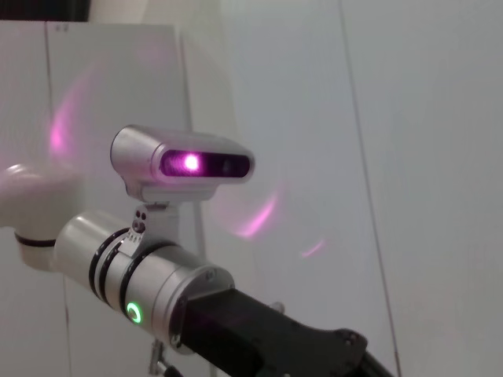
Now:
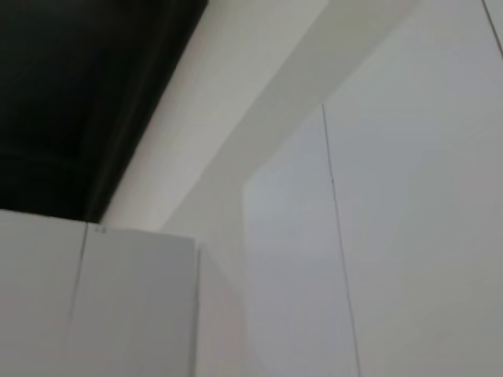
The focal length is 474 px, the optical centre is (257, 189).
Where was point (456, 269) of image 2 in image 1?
out of view
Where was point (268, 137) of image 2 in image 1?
out of view
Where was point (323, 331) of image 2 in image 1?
[316, 98]
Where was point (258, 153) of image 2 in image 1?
out of view
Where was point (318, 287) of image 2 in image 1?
[307, 45]
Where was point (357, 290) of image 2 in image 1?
[355, 34]
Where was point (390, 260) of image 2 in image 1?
out of view
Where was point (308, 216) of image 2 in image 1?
out of view
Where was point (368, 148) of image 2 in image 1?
out of view
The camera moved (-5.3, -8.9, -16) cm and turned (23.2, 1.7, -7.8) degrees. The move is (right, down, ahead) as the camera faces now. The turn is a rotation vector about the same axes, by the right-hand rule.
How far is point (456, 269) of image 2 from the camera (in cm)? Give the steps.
In image 1: out of view, so can't triangulate
Depth by eye ≈ 59.5 cm
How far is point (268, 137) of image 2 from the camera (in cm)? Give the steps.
In image 1: out of view, so can't triangulate
Depth by eye ≈ 116.1 cm
